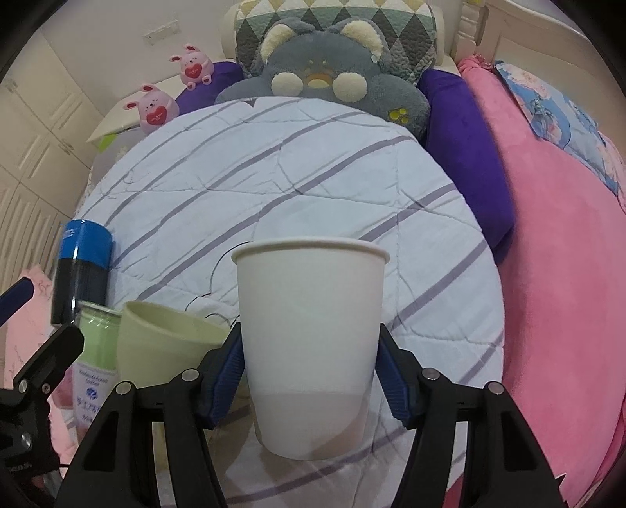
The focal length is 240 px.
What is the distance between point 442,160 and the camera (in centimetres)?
39.6

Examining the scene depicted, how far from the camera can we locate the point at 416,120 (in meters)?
0.466

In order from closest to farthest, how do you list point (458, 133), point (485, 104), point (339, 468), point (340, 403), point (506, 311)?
point (340, 403) < point (339, 468) < point (506, 311) < point (458, 133) < point (485, 104)

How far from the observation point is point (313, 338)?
78 millimetres

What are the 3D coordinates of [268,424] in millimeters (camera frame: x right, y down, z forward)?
(-16, 64, 84)

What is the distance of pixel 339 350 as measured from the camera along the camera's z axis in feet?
0.261

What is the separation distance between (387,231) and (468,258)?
6.8 cm

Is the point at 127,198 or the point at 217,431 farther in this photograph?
the point at 127,198

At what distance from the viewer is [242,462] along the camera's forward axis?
129mm

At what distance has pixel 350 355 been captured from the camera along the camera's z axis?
0.081 metres

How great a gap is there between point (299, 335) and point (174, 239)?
0.169 m

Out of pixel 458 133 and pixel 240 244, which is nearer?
pixel 240 244

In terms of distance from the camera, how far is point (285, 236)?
0.179m

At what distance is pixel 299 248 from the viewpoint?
77 mm

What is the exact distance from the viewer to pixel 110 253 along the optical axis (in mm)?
196

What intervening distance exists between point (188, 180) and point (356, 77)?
54.6 cm

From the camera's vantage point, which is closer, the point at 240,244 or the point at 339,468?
the point at 339,468

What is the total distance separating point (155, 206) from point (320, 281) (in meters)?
0.219

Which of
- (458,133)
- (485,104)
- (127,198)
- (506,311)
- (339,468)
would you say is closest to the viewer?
(339,468)

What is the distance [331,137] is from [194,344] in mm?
204

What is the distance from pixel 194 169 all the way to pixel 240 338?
197 mm

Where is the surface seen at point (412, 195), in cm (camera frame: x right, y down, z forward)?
(8.3, -5.9, 17.7)

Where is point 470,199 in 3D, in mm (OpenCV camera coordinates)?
(281, -119, 341)
